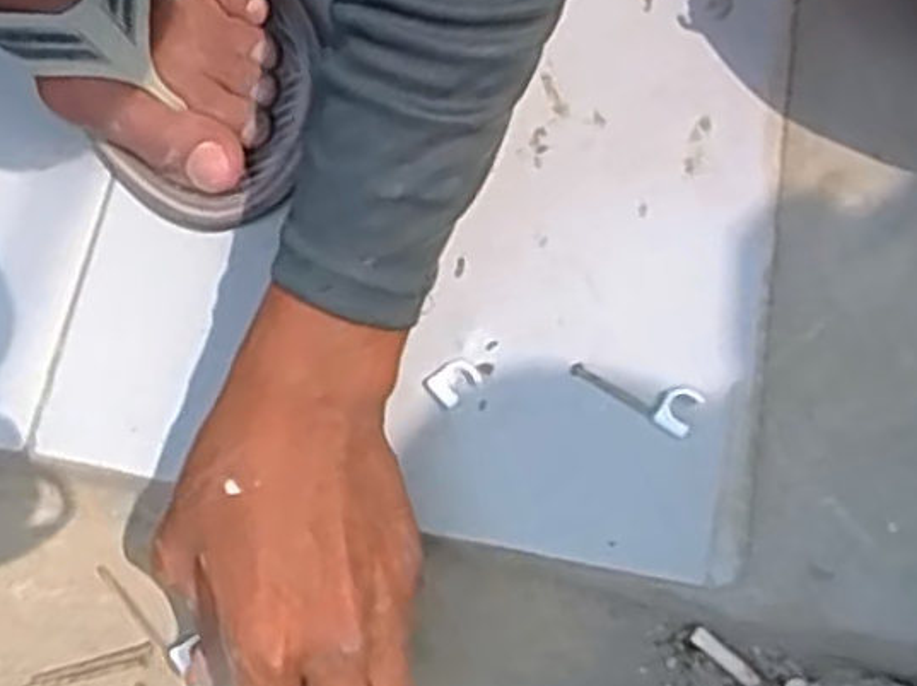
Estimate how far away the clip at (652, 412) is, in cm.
45.5
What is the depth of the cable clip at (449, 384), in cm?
45.9
